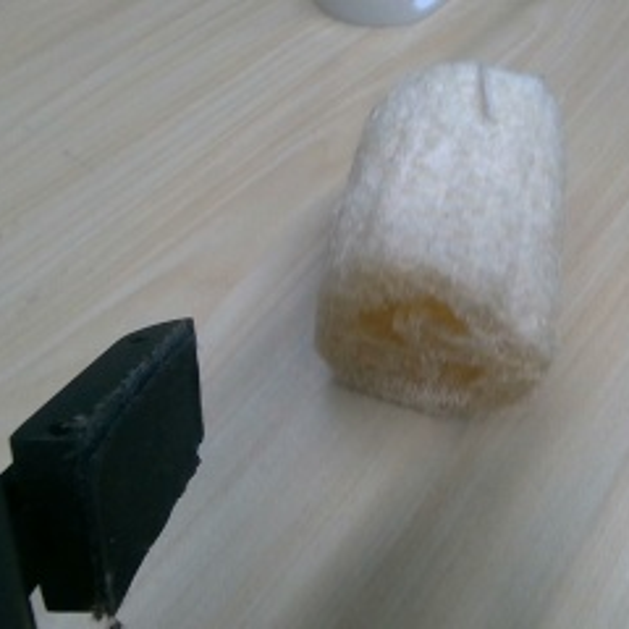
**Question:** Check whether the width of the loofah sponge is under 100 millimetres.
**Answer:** Yep

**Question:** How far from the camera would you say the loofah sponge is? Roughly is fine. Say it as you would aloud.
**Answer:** One hundred twenty-three millimetres

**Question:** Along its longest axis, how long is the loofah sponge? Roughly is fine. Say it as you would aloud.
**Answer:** One hundred millimetres

